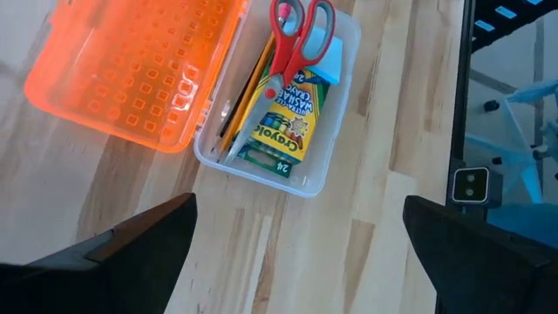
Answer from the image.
Between the Crayola crayon pack at (285, 122) and the spot at (321, 29), which is at greater depth? Tell me briefly.
The spot at (321, 29).

Between the spot at (343, 225) and the spot at (374, 62), which is at greater depth? Tell me briefly.
The spot at (374, 62).

Between the spot at (444, 249) and the spot at (169, 105), which is at greater depth? Tell me briefly.
The spot at (169, 105).

